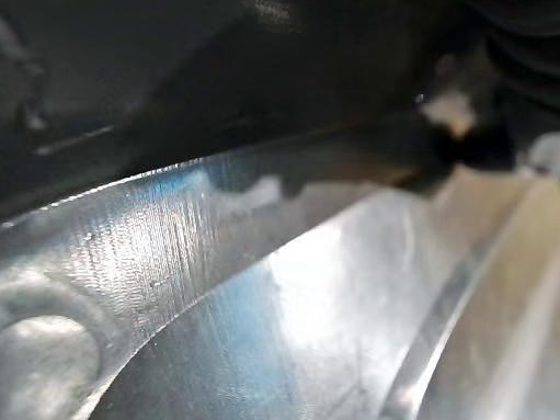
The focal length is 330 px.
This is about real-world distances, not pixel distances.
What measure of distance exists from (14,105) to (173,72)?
0.020 m

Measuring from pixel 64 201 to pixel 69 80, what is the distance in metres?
0.019

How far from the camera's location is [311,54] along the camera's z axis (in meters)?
0.059

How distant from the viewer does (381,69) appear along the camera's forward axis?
0.070 metres

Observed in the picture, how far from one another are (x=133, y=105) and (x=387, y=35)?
48 mm

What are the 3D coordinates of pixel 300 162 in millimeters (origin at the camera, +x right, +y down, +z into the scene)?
(5, -11, 76)

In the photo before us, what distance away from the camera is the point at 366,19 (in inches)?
2.29

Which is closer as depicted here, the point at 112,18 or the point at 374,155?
the point at 112,18

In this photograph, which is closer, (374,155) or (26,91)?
(26,91)

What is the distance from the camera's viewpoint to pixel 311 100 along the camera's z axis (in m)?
0.067

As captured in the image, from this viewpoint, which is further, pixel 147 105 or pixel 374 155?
pixel 374 155

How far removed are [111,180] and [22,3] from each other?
0.086ft

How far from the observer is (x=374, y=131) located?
0.288 feet

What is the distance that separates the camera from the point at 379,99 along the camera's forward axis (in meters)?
0.078

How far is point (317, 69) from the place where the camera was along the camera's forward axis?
0.205ft

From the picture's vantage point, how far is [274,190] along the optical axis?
0.073 m

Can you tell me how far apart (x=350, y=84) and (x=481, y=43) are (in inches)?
1.38

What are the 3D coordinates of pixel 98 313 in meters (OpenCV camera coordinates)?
(-0.028, 0.016, 0.056)

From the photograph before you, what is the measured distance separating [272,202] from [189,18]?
38mm

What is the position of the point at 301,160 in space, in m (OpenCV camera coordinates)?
(0.005, -0.012, 0.077)

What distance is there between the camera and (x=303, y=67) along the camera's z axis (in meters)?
0.061
